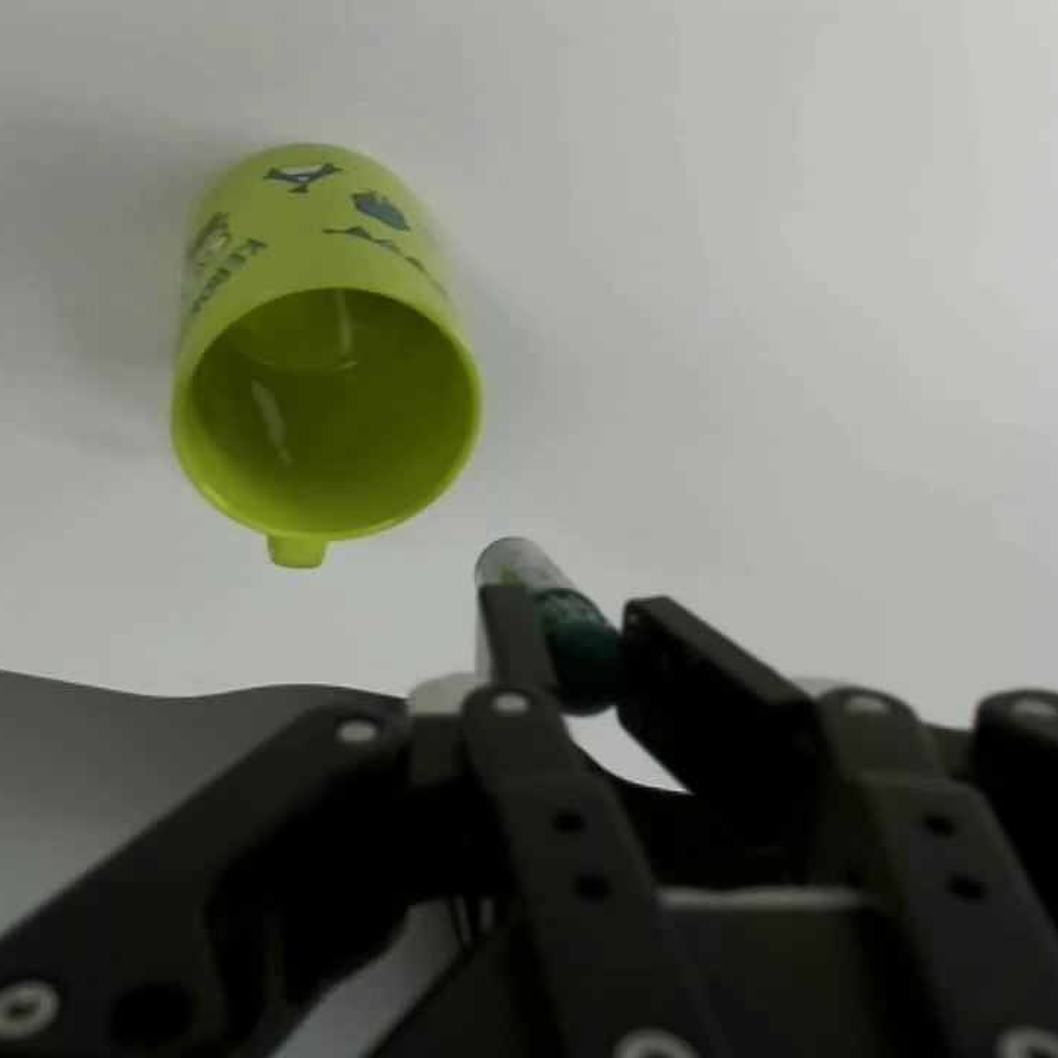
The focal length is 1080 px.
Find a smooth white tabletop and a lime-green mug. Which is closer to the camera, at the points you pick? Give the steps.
Smooth white tabletop: pixel (847, 366), depth ≈ 42.0 cm
Lime-green mug: pixel (318, 249), depth ≈ 28.0 cm
Compare the depths: 28.0 < 42.0
Closer: lime-green mug
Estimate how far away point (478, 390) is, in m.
0.295
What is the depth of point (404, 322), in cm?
34.8
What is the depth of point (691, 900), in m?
0.097
